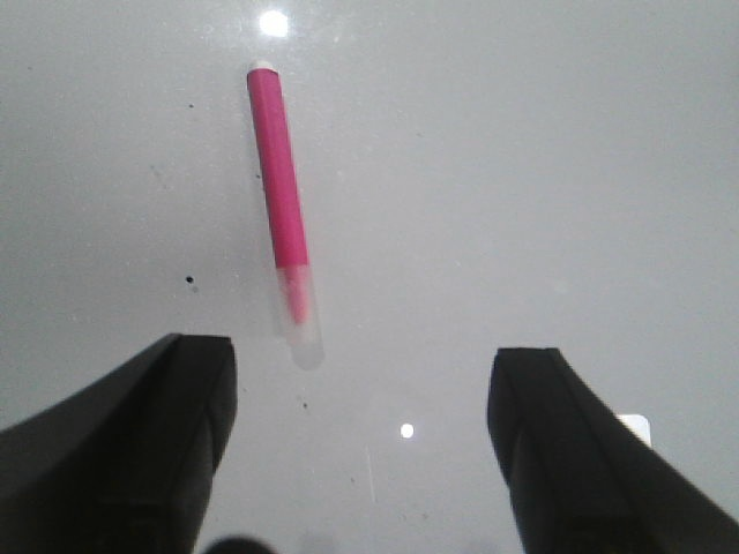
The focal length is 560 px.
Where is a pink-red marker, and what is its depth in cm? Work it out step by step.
Position in the image: (262, 80)
Opposite edges: (261, 61), (304, 342)
Size in pixels = sqrt((304 - 261)^2 + (342 - 61)^2) = 284 px
True size: about 14.0 cm
Depth = focal length * true size / size in pixels = 560 * 14.0 / 284 = 27.6 cm
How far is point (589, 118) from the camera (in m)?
0.29
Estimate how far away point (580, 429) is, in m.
0.09
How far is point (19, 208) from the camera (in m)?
0.27
